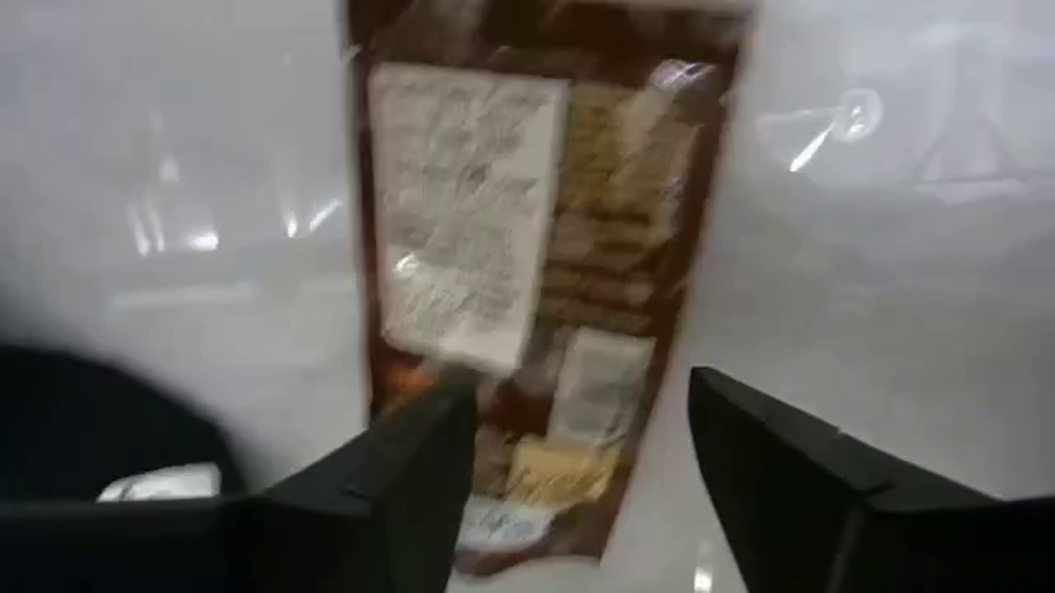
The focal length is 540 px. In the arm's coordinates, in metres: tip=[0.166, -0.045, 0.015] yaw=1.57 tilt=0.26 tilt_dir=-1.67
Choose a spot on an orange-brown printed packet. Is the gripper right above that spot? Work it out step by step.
Orange-brown printed packet: pixel (528, 282)
Going straight down, the gripper lands at: (607, 338)
Error right in the image ≈ -0.020 m
Error up in the image ≈ 0.013 m
Image right, in the arm's axes = (cos(yaw), sin(yaw)) = (cos(1.57), sin(1.57)) = (0.001, 1.000)
Image up, in the arm's axes = (-sin(yaw), cos(yaw)) = (-1.000, 0.001)
Move = error right × image right + error up × image up = -0.020 × (0.001, 1.000) + 0.013 × (-1.000, 0.001) = (-0.013, -0.020) m
Target = tip + move = (0.166, -0.045) + (-0.013, -0.020) = (0.153, -0.065) m
Distance to move = √((-0.013)² + (-0.020)²) = 0.024 m
Lined up (within 0.02 m)? 0.024 ≥ 0.02, so no
